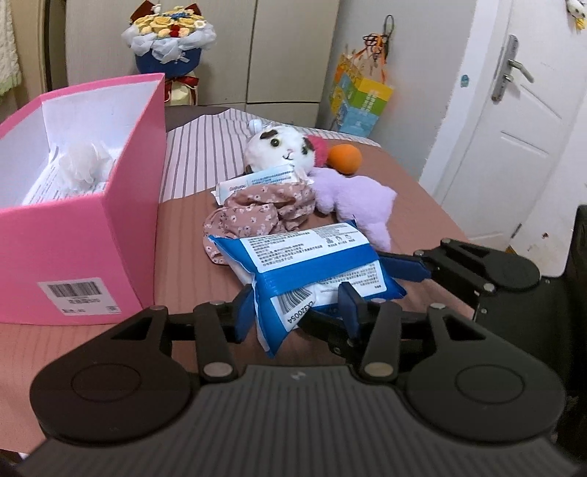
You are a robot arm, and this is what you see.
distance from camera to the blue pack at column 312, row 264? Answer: 0.167 metres
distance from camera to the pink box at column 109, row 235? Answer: 0.107 metres
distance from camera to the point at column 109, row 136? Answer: 0.305 metres
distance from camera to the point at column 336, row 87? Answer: 0.859 metres
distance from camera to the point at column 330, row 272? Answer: 0.169 metres
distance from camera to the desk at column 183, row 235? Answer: 0.235 metres
